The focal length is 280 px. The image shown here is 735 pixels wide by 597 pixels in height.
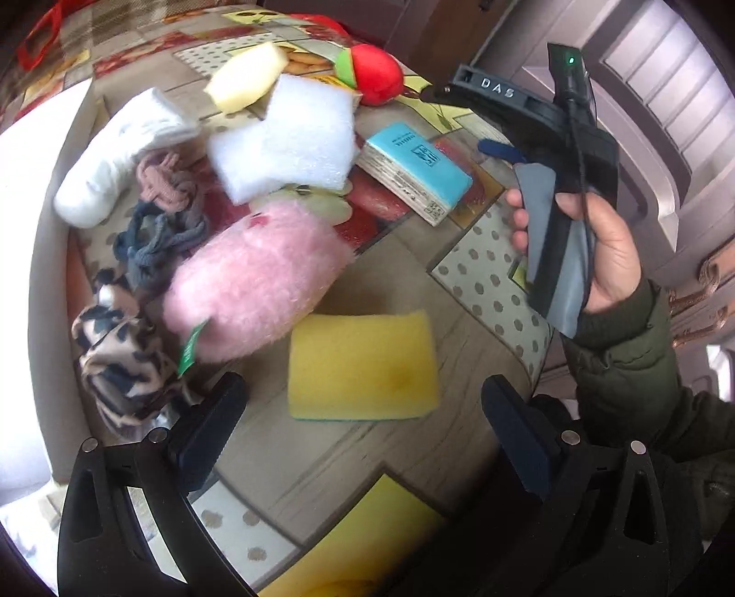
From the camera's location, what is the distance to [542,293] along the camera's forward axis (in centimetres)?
16.1

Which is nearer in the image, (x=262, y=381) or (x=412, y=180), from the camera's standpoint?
(x=262, y=381)

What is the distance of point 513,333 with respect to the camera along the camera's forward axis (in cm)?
18.3

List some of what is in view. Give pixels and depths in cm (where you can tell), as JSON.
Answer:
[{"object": "teal-covered box", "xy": [416, 172], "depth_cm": 17.2}, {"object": "leopard-print cloth", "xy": [120, 363]}, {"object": "pale yellow sponge", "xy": [246, 78], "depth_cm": 14.8}, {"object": "red plush apple", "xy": [375, 76], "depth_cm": 18.3}, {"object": "white sock", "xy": [115, 161]}, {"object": "pink plush", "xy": [253, 287], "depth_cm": 10.2}]

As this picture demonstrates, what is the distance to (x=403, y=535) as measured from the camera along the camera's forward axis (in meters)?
0.109

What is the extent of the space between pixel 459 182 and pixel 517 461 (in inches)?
7.02

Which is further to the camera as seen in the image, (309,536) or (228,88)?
(228,88)

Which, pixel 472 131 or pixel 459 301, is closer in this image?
pixel 459 301

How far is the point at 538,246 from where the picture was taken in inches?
6.35

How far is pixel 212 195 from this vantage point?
15.1 cm

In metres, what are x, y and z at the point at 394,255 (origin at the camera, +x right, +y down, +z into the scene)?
(0.020, -0.029, 0.178)

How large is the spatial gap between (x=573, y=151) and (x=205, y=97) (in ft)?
1.002

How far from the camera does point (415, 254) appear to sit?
0.184 meters

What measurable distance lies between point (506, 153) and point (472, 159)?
0.040 metres

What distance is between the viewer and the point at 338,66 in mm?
183

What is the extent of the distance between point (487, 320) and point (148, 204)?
0.732ft

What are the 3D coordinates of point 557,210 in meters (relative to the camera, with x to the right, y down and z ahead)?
(0.126, -0.058, 0.145)

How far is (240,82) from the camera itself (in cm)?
14.9
